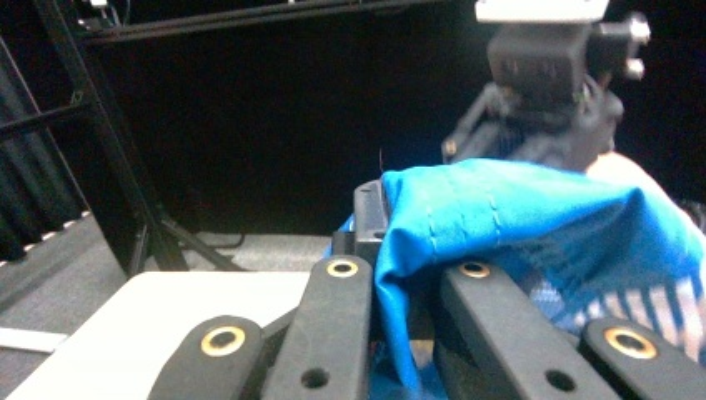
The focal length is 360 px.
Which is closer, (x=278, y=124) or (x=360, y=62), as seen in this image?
(x=360, y=62)

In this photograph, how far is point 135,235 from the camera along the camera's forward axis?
1.465 metres

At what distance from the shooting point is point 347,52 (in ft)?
4.041

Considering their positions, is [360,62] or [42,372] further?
[360,62]

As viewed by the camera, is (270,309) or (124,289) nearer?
(270,309)

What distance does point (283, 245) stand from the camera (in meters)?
1.728

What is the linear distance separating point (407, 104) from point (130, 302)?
1.021 metres

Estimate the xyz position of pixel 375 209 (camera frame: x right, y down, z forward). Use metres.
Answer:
(0.006, 0.002, 0.098)

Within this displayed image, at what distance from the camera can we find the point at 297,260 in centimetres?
161.1

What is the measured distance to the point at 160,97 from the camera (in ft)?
4.788

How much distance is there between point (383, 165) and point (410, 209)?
1345 mm

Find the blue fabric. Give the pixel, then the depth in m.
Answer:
(533, 217), 0.074 m

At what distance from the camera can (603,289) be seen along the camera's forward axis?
8.7 cm

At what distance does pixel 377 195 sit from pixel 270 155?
145.5 centimetres

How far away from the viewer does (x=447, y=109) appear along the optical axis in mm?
1256

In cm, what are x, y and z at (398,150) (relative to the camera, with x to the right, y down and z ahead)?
(17.2, -18.7, 136.4)

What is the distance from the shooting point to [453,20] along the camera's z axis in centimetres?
110.5

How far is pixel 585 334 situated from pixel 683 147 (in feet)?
4.488
